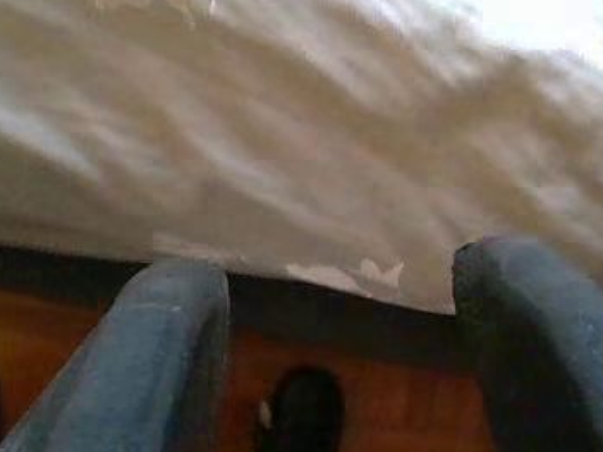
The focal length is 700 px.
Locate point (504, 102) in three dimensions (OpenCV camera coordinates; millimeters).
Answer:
(73, -44, 247)

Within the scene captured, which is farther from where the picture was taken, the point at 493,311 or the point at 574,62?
the point at 574,62

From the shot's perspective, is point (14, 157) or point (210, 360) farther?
point (14, 157)

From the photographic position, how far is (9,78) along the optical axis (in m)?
0.25

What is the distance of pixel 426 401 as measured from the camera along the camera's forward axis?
0.68m

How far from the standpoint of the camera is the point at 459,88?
245mm

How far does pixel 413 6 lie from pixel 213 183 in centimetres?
10.1

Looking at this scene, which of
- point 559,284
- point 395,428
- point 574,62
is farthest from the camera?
point 395,428

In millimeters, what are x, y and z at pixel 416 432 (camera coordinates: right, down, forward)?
(113, 204, 675)

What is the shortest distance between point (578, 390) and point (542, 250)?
0.093ft

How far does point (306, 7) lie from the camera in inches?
9.27

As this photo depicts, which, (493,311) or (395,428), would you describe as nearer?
(493,311)

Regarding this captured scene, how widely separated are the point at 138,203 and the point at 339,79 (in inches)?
4.09

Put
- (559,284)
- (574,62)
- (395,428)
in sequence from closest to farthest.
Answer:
(559,284) → (574,62) → (395,428)

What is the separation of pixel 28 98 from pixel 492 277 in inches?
8.56

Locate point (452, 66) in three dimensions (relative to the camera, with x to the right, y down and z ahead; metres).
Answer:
(0.053, -0.056, 0.242)

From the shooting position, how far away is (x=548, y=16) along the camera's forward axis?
24.1 cm

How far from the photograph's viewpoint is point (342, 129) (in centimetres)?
25.5

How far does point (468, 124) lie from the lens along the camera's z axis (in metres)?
0.25

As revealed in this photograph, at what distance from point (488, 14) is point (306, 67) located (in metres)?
0.07

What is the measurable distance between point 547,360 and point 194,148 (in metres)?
0.21

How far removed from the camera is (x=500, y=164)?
258 mm

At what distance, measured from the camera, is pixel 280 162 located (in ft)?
0.87
